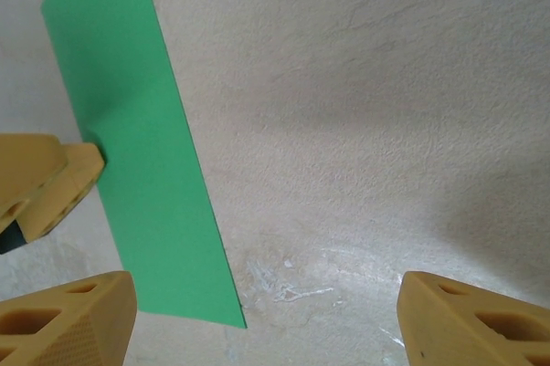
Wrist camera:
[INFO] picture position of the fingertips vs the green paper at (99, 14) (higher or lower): lower
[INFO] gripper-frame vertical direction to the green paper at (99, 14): up
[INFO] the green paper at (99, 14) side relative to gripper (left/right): left
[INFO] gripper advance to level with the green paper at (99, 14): 5.2 in
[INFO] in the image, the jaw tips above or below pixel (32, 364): above
